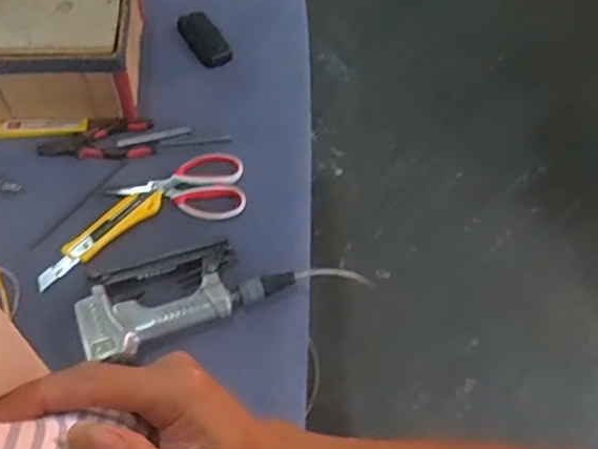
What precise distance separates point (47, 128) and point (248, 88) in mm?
302

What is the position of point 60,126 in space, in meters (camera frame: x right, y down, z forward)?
(-0.338, -0.138, 0.861)

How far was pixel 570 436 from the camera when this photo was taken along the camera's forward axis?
4.773ft

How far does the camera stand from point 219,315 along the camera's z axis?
0.704 metres

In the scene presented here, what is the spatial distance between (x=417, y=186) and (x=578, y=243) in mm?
471

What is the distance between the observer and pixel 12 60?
77.3cm

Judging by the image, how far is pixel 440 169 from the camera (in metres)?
1.775

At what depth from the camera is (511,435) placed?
1.438 meters

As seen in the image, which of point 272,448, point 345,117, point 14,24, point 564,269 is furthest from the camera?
point 345,117

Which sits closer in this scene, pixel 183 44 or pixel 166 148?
pixel 166 148

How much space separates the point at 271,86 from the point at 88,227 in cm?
36.4

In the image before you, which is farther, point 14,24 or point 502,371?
point 502,371

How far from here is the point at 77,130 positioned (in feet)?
2.818

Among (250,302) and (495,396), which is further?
(495,396)

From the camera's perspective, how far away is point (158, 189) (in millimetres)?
809

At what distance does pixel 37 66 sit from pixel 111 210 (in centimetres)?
20.9

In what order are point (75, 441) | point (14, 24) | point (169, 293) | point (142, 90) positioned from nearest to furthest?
point (75, 441), point (169, 293), point (14, 24), point (142, 90)

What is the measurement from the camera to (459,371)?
1.550 m

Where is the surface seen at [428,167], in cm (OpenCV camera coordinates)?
(38.2, -16.8, 179.0)

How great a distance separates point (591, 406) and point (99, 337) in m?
1.270

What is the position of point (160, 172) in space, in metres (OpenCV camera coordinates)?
(-0.190, -0.071, 0.833)

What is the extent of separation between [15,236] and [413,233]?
3.829 ft

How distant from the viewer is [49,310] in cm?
70.8
